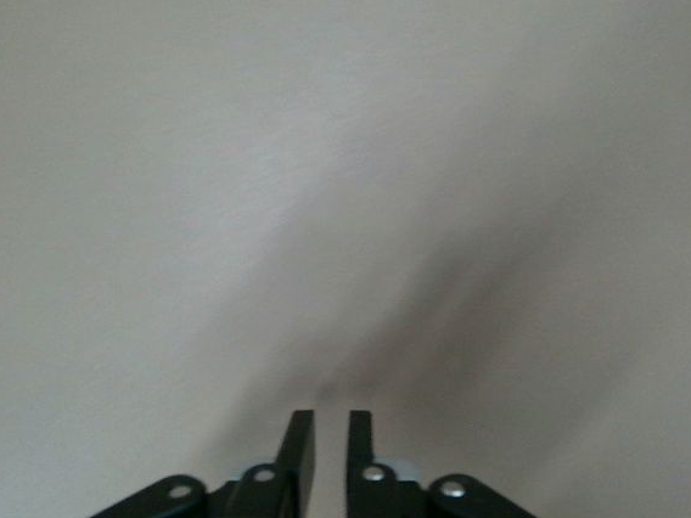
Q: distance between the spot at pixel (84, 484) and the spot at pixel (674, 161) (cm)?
27.8
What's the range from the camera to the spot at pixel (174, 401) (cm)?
19.5
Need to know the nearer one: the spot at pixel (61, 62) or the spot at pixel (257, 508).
spot at pixel (257, 508)
